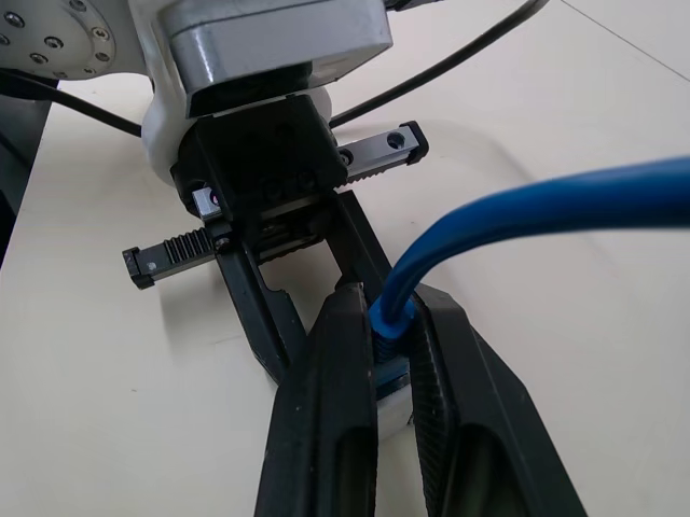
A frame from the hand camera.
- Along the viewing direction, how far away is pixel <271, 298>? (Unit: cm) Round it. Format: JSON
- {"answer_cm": 12}
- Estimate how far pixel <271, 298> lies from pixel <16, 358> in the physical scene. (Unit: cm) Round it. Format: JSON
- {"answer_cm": 12}
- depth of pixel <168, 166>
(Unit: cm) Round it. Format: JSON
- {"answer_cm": 12}
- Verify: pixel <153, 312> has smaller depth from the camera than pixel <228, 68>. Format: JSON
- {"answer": false}
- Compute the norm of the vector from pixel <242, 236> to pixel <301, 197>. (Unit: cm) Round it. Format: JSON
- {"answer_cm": 2}
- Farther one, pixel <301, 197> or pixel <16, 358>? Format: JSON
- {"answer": "pixel <16, 358>"}
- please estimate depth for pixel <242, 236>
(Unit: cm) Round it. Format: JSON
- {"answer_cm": 12}
